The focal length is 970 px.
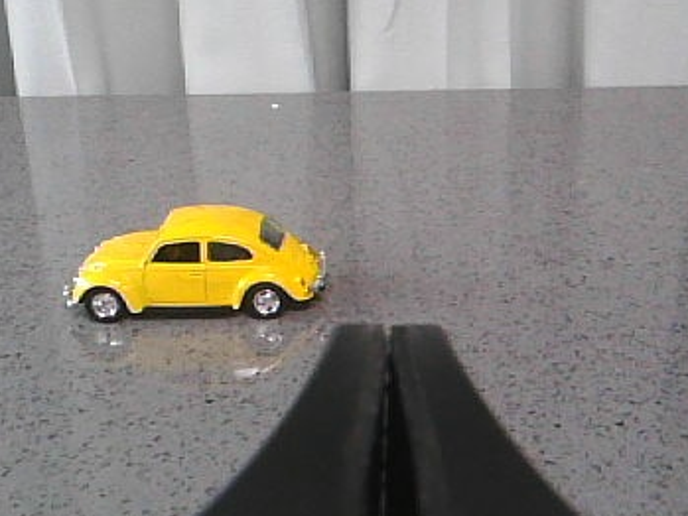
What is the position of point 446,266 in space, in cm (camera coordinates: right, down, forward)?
(4.9, 0.4, 46.2)

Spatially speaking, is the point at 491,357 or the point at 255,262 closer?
the point at 491,357

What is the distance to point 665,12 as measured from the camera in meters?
0.703

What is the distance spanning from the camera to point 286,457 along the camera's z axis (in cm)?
8.4

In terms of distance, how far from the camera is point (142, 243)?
0.432 m

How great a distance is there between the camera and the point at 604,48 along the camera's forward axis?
719 mm

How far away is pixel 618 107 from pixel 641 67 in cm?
6.0

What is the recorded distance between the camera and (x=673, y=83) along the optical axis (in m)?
0.728

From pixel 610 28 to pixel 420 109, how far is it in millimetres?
159

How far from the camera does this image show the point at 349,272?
0.460m

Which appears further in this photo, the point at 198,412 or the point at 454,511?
the point at 198,412

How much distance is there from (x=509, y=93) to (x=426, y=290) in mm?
328

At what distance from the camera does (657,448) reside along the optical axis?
329mm

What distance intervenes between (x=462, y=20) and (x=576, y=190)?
229 millimetres

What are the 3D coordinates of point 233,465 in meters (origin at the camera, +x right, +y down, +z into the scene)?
(-0.036, 0.068, 0.332)

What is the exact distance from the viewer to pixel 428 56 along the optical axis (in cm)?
73.0

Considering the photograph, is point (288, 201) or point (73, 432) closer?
point (73, 432)

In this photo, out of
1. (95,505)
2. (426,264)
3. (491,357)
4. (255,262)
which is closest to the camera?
(95,505)

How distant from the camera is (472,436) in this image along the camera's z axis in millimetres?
88

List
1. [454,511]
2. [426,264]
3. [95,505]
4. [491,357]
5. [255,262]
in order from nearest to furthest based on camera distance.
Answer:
[454,511] < [95,505] < [491,357] < [255,262] < [426,264]

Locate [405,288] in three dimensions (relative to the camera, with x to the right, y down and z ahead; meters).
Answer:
(0.028, 0.014, 0.443)

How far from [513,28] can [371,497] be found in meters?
0.684
